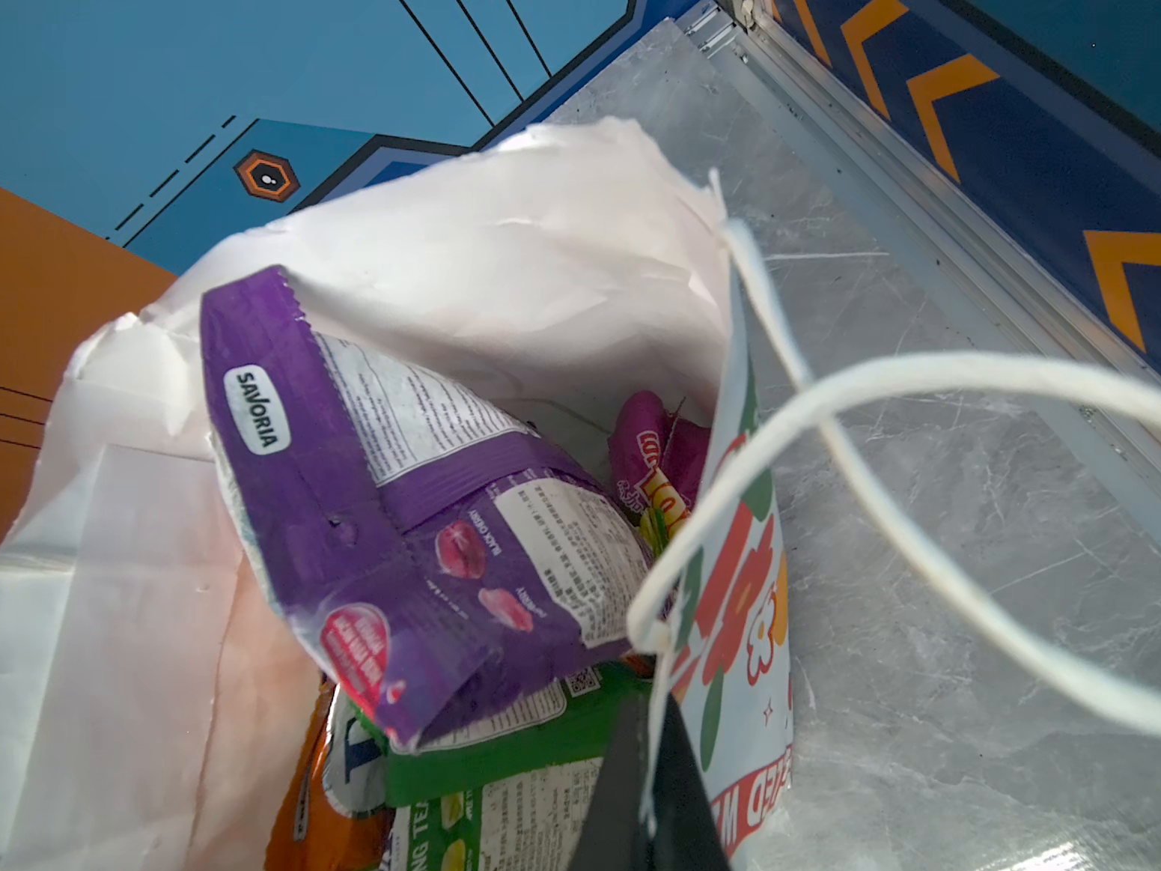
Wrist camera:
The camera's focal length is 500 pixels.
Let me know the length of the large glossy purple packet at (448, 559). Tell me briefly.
around 0.124 metres
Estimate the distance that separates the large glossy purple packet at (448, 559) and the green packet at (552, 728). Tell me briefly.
Around 0.100 metres.
